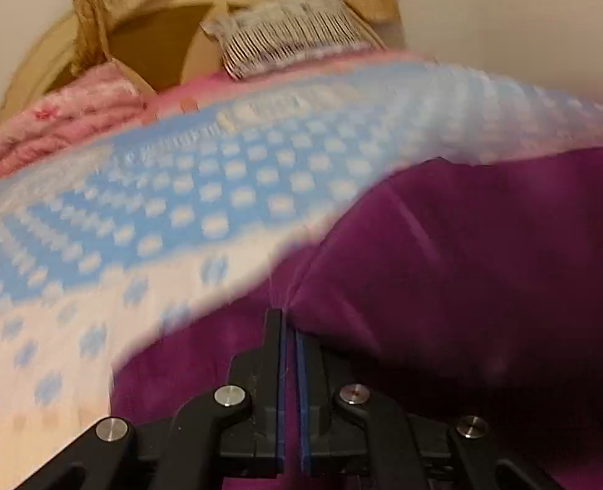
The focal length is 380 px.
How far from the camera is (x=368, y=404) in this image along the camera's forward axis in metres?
0.074

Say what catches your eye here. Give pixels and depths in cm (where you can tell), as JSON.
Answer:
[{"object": "purple puffer jacket", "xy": [527, 264]}, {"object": "striped pillow", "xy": [287, 35], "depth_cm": 124.2}, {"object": "folded pink blanket", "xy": [64, 116], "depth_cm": 97.0}]

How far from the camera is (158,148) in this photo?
0.706m

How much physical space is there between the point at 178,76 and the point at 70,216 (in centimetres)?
113.4

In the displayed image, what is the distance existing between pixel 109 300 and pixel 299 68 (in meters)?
1.105

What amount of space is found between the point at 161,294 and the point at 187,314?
0.139 feet

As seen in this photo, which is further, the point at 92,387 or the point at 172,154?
the point at 172,154

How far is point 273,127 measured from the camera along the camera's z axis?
64.7 centimetres

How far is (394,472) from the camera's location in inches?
2.17

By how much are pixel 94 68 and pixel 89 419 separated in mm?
1493

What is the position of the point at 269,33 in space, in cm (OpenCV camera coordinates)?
(-11.2, -77.2, 123.9)

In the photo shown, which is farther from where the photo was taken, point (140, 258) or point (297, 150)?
point (297, 150)

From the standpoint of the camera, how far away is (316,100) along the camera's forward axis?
2.576 feet

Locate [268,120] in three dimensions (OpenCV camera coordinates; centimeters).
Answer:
(-6.3, -23.8, 70.5)

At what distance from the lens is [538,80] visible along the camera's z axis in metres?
1.380

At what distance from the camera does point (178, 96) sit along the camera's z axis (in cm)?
121.6

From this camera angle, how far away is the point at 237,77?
1199 mm

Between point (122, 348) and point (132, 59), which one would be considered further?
point (132, 59)
